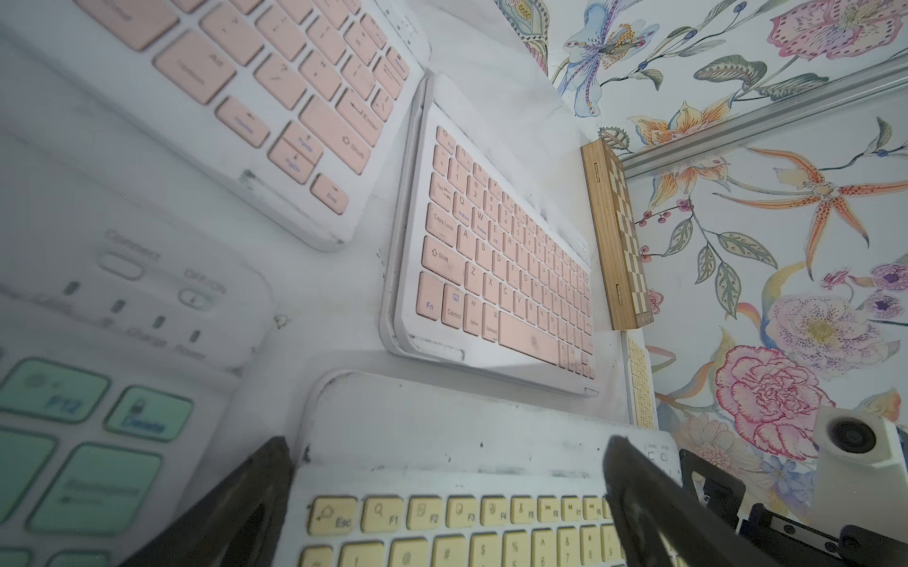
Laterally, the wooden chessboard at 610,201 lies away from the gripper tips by 21.0 centimetres right.
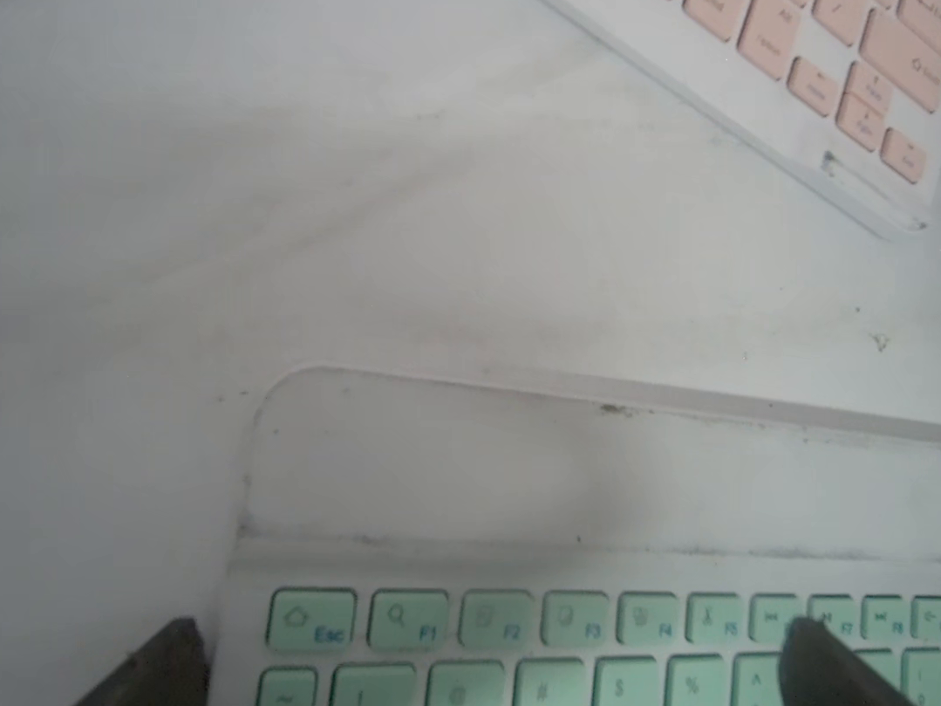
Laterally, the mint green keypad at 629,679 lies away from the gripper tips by 2.6 centimetres right.
